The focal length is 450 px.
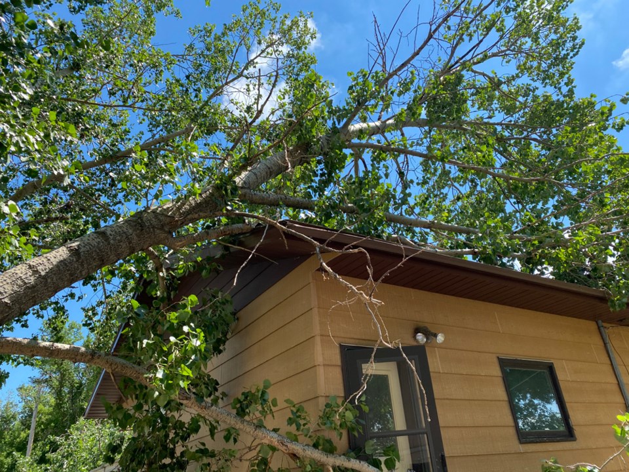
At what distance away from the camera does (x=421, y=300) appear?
5066 mm

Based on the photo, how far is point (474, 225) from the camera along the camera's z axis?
6.87 m

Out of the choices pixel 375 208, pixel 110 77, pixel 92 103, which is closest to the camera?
pixel 375 208

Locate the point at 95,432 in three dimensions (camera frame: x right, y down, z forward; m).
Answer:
(-7.71, 6.95, 15.88)

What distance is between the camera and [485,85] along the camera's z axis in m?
9.42

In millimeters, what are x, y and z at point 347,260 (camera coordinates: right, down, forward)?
(324, 241, 4410)

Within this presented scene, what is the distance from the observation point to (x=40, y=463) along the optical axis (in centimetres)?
2064

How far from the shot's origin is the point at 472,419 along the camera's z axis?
181 inches

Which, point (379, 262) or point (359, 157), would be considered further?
point (359, 157)

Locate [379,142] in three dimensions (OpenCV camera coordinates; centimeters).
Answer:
(117, -169, 814)

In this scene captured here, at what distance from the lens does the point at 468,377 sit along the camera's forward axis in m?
4.86

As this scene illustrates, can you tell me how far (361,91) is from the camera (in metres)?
7.07

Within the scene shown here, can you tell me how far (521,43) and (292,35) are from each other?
458cm

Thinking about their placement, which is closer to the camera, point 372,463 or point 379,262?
point 372,463

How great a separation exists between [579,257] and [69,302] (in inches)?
299

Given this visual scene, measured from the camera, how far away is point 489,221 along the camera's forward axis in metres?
5.69

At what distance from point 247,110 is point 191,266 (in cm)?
444

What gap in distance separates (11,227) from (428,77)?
6.63 meters

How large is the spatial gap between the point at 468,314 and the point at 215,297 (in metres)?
2.97

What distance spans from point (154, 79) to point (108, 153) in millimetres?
2362

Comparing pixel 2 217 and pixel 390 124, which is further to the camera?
pixel 390 124

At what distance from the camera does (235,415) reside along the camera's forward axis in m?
3.63

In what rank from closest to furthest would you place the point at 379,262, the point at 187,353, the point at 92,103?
the point at 187,353 → the point at 379,262 → the point at 92,103
